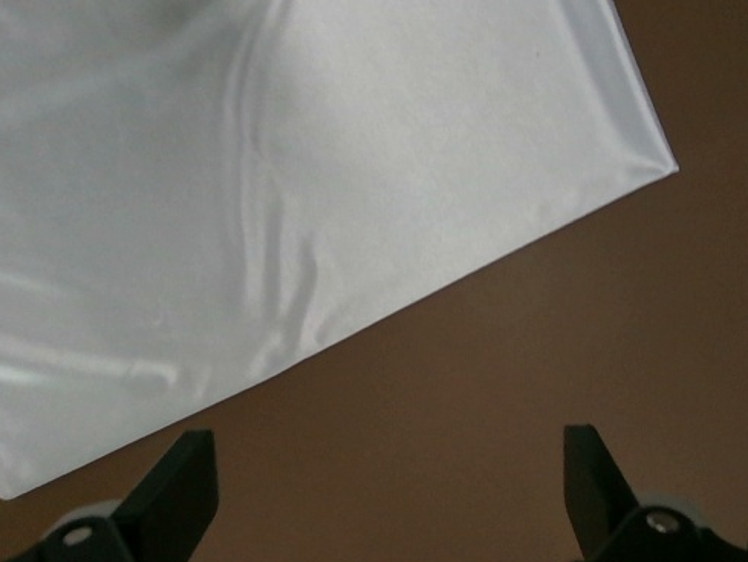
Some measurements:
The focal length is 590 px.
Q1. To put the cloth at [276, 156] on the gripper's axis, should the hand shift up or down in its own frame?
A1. up

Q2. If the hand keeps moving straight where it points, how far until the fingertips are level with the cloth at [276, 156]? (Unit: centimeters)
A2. 35.0 centimeters

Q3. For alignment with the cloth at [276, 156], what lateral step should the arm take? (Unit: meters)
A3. left 0.117 meters

